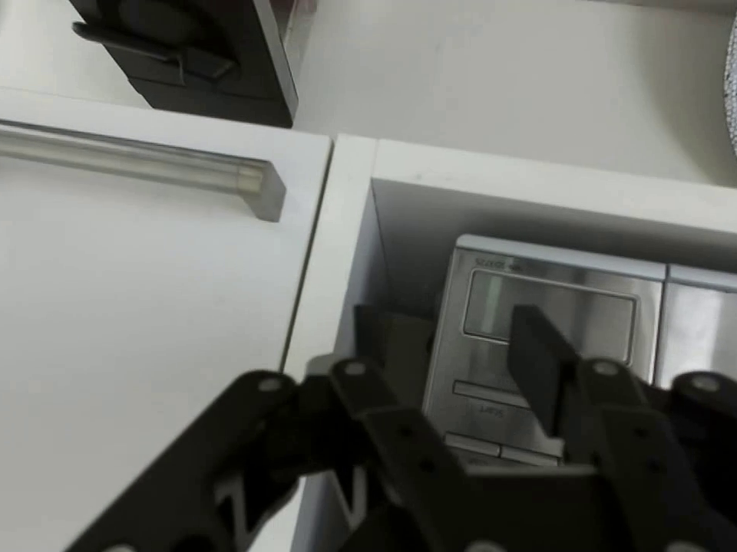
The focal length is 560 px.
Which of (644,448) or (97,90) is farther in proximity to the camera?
(97,90)

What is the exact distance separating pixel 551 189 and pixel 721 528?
0.595 ft

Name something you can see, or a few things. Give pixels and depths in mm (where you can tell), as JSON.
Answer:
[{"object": "metal bar handle", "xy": [90, 153], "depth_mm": 225}, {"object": "silver microwave", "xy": [497, 359]}]

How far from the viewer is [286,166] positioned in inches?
9.99

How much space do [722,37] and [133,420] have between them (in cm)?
71.7

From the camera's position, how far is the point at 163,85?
558mm

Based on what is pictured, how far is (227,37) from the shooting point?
47.0 centimetres

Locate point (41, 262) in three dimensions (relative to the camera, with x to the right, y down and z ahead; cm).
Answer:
(-14.9, -0.6, 24.9)

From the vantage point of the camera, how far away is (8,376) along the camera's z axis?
24.0 centimetres

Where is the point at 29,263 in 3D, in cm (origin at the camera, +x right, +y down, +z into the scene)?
(-15.5, -0.6, 25.0)

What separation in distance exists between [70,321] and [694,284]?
0.875 feet

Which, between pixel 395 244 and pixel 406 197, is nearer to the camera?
pixel 406 197

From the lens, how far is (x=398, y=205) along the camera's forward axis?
0.274 metres

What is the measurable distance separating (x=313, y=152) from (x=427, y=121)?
42.5 cm

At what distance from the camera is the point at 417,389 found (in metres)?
0.581

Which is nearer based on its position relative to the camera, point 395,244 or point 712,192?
point 712,192

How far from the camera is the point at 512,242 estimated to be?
249mm

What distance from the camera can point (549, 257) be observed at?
0.808ft
